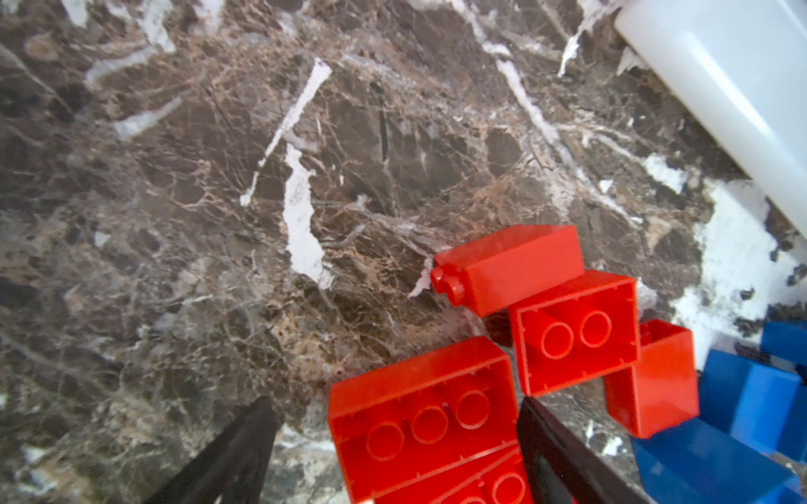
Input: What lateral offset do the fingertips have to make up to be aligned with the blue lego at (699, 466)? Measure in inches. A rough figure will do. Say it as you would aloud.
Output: right by five inches
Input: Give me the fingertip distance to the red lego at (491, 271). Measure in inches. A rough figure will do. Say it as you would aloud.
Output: two inches
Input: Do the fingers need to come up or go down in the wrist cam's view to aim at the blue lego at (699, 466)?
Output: down
